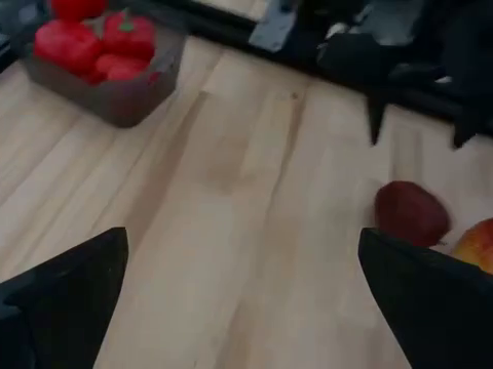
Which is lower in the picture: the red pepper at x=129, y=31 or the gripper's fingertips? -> the gripper's fingertips
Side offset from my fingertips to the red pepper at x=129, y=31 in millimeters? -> left 117 mm
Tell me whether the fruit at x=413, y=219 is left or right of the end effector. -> right
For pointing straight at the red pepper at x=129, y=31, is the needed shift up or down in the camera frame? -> up
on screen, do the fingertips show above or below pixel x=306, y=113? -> below
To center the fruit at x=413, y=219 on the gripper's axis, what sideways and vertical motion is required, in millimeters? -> right 186 mm and down 89 mm
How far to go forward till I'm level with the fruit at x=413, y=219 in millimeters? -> 207 mm
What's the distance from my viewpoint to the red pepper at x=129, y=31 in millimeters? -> 394 mm
